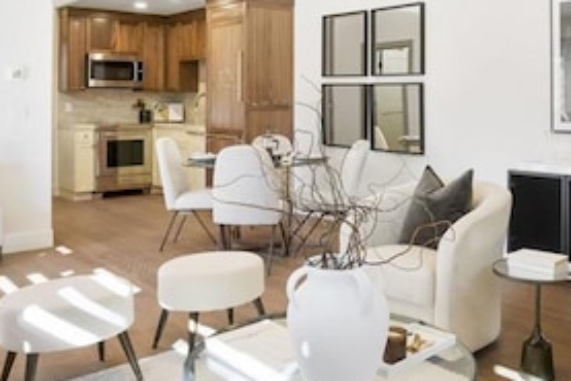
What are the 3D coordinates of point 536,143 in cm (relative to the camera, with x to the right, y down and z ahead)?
(189, -36, 453)

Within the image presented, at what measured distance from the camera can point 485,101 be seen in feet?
16.0

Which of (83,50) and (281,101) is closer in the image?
(281,101)

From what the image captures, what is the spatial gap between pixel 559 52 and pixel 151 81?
6.15m

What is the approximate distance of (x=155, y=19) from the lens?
894 centimetres

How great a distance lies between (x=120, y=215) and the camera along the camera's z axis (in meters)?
7.11

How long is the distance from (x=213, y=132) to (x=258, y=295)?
13.5 feet

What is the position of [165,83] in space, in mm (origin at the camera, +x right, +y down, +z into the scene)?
(-1692, -1572, 9093)

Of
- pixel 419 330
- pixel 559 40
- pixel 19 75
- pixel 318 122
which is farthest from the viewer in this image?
pixel 318 122

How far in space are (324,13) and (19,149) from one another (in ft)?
10.3

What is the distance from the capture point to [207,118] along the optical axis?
7229 mm

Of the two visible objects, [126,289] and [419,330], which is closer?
[419,330]

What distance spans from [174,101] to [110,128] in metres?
1.46

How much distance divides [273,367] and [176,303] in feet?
3.53

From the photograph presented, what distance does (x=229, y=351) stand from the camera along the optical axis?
2.23 metres

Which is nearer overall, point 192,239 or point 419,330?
point 419,330

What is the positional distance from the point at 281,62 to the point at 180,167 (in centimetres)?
202

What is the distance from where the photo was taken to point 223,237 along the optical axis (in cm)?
537

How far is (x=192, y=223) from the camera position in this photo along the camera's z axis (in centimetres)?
640

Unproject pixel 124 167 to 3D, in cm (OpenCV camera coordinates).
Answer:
(-207, -33, 843)

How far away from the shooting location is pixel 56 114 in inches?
336

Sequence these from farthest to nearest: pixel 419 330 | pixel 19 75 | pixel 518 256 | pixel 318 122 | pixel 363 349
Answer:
pixel 318 122 > pixel 19 75 > pixel 518 256 > pixel 419 330 > pixel 363 349

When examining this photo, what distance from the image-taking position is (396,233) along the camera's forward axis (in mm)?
3468
